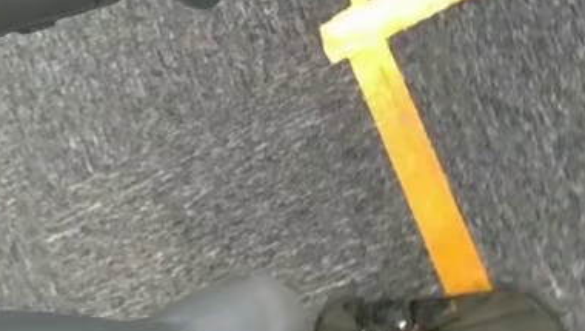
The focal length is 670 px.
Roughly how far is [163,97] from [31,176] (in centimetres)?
16.2

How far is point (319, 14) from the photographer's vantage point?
0.50 m

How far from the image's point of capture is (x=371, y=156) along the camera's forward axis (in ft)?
1.58

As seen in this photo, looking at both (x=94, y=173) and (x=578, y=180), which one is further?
(x=94, y=173)

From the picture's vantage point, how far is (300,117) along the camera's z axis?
0.51m

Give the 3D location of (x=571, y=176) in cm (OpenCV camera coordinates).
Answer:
(17.9, 0.7, 42.0)

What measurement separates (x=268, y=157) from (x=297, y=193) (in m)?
0.04

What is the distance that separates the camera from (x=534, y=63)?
0.43 m

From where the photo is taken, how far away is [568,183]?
0.42m

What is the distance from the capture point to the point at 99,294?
588 mm

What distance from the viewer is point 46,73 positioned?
0.62 metres

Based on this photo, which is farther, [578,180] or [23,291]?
[23,291]

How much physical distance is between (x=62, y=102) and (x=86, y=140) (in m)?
0.05

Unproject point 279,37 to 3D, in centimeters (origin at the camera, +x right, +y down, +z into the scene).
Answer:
(-1.0, -10.1, 51.6)

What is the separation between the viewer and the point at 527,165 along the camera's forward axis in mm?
432

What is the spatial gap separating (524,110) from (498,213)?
2.78 inches

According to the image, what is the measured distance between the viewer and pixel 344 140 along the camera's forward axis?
49.0 centimetres

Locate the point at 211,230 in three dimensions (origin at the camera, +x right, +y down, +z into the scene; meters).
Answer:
(-0.064, 0.051, 0.539)

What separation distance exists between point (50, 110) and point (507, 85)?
0.41m

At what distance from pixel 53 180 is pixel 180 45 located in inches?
7.02
